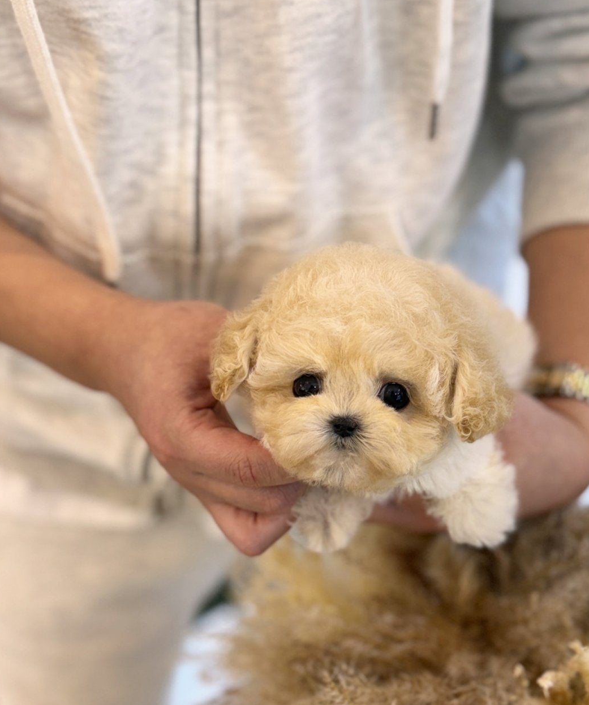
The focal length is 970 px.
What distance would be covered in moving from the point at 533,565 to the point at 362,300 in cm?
27

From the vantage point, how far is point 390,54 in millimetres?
707

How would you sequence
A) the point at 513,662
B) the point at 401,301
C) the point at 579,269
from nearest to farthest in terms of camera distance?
the point at 401,301, the point at 513,662, the point at 579,269

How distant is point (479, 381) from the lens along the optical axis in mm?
474

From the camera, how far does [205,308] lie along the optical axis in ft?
1.98

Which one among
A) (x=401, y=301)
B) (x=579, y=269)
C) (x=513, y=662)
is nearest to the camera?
(x=401, y=301)

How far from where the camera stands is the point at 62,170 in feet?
2.29

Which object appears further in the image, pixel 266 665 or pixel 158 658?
pixel 158 658

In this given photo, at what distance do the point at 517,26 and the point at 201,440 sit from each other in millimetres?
460

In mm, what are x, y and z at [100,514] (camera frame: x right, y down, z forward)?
(-165, 139, 839)

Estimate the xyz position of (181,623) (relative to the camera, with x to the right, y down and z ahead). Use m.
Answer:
(-0.11, 0.27, 0.98)

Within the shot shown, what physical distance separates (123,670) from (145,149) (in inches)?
21.1

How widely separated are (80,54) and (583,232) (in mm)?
379

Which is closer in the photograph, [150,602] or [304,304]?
[304,304]

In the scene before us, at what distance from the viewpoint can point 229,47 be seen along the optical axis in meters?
0.67

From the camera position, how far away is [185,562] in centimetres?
90

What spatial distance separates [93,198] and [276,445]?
27 cm

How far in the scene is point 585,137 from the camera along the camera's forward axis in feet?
2.45

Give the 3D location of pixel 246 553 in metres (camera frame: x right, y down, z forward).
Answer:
(-0.03, 0.11, 0.55)

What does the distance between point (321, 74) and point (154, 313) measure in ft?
0.68

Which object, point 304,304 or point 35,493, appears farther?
point 35,493

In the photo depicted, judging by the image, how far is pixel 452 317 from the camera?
497 mm

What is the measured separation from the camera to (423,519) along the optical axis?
611 millimetres
